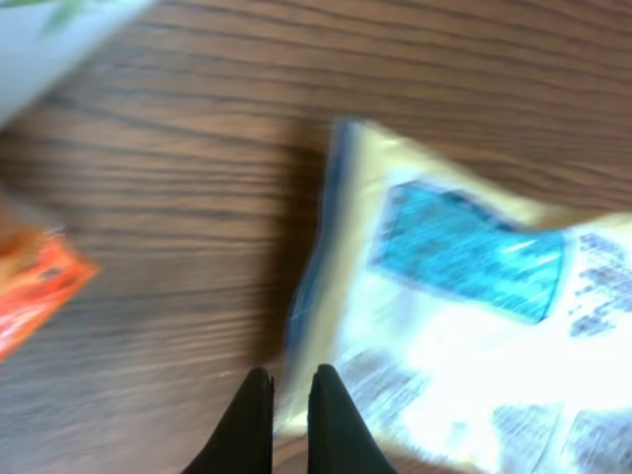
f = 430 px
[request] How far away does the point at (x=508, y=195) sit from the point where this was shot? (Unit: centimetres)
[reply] about 28.9 cm
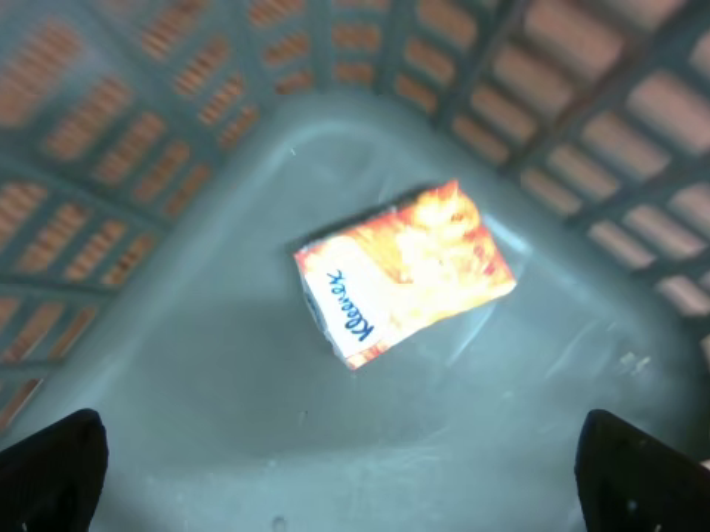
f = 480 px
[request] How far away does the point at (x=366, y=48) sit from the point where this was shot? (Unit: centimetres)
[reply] about 18.4 cm
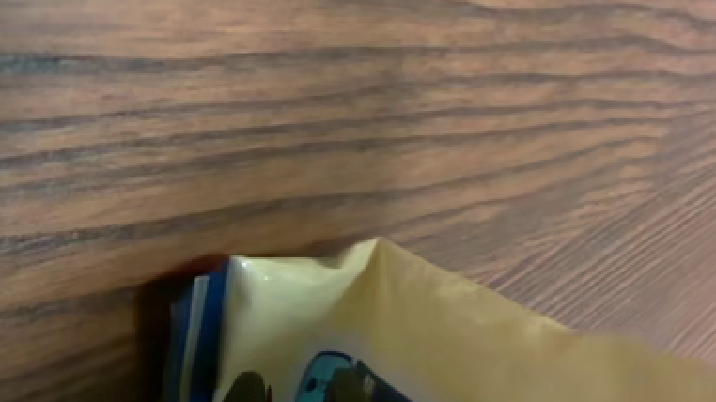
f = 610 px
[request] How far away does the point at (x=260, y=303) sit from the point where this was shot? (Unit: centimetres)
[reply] about 9.7 cm
